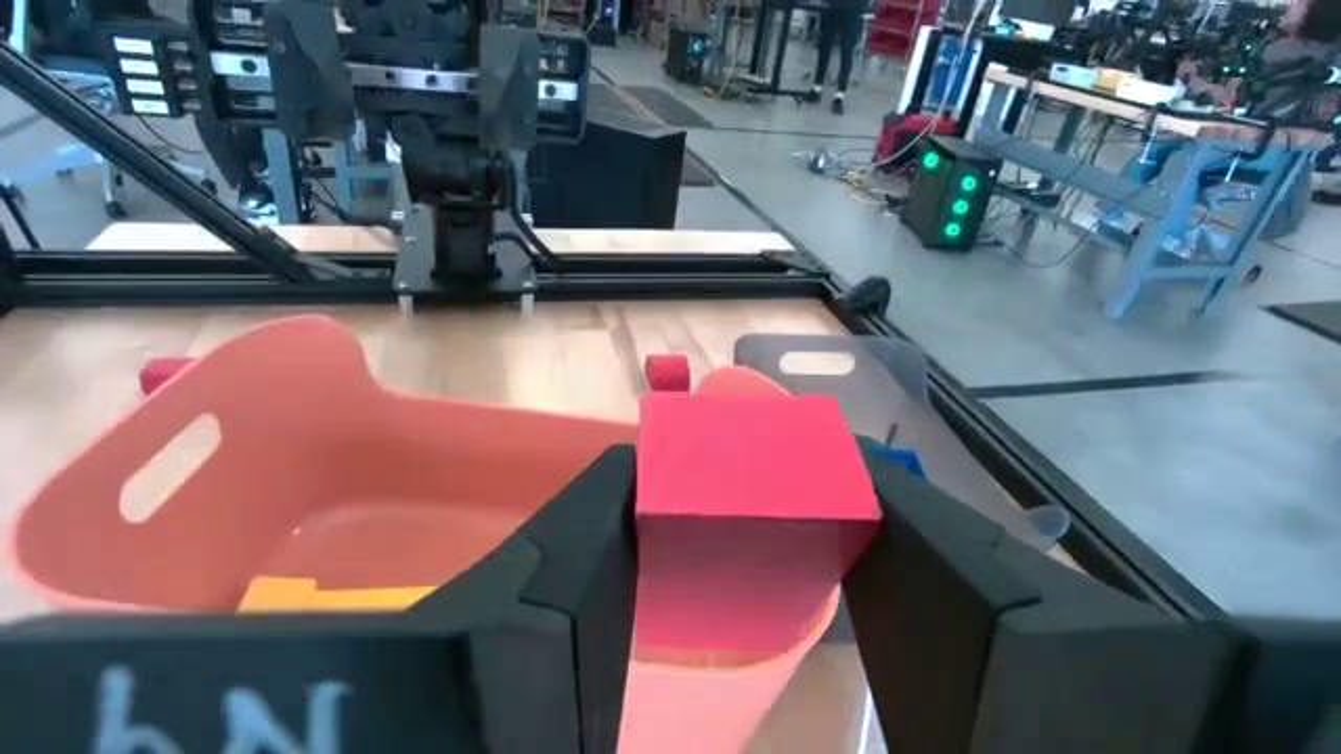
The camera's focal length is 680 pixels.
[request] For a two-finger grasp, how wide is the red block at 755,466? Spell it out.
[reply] thirty millimetres
